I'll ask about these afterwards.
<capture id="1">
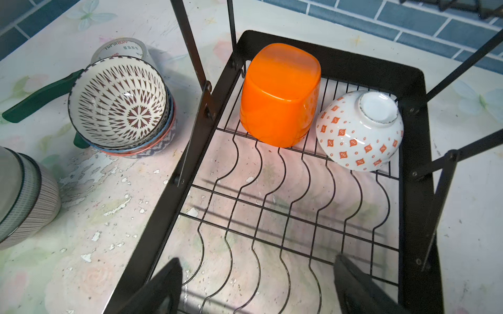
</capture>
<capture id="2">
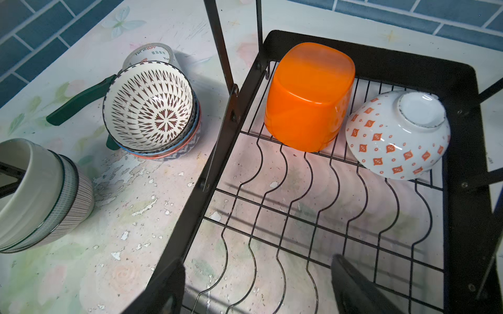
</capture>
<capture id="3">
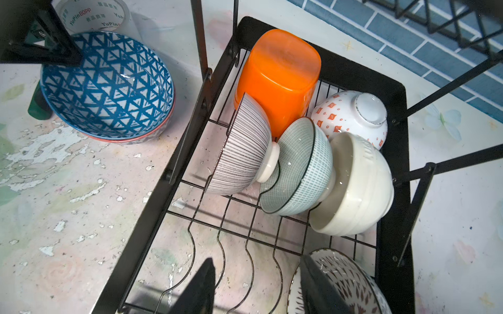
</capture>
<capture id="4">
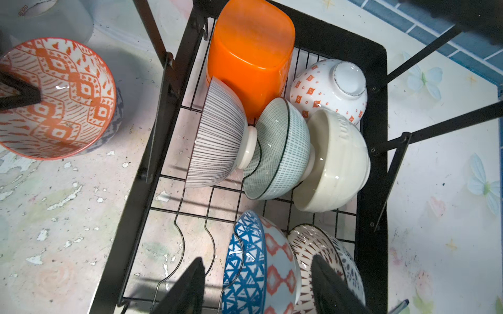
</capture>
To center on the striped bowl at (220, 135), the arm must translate left.
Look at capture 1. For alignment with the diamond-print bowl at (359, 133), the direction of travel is right.
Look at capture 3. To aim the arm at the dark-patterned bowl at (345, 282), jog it ten centimetres to the right and eleven centimetres down.
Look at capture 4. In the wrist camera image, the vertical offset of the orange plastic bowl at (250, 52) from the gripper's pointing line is ten centimetres up.
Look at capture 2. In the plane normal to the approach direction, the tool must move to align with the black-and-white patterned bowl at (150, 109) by sixteen centimetres to the left and four centimetres up.
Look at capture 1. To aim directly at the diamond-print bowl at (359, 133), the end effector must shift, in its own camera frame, up.
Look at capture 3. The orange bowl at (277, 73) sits eighteen centimetres from the gripper's fingertips.
